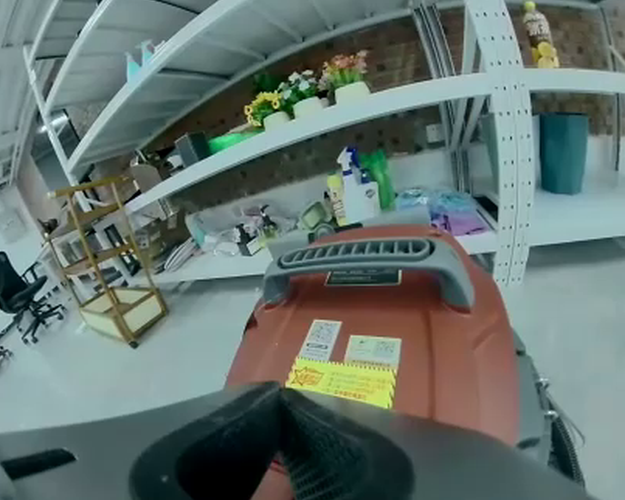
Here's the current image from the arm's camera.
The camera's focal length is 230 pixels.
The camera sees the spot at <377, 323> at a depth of 146mm.
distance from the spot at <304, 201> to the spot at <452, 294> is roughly 1325mm
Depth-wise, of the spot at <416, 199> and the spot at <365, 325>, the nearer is the spot at <365, 325>.
